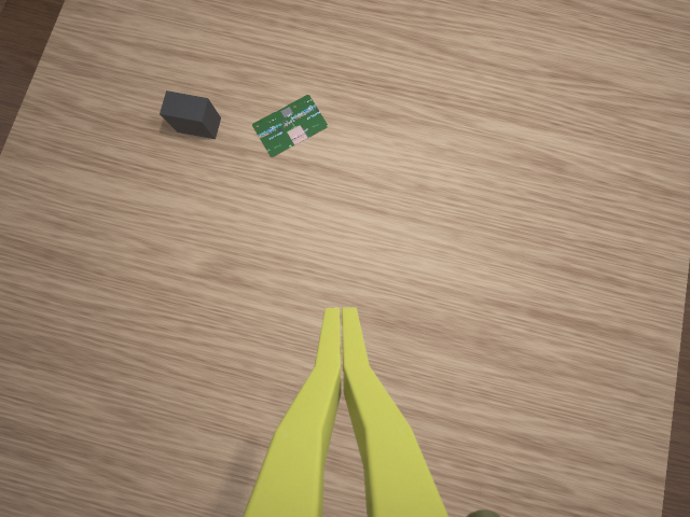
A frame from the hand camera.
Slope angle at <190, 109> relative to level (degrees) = 0
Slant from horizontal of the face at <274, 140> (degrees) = 0
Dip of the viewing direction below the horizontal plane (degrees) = 82
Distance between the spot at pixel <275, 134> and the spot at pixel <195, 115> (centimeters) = 9.5
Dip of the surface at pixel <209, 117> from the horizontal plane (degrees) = 90
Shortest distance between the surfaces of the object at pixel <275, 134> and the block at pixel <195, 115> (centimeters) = 4.2
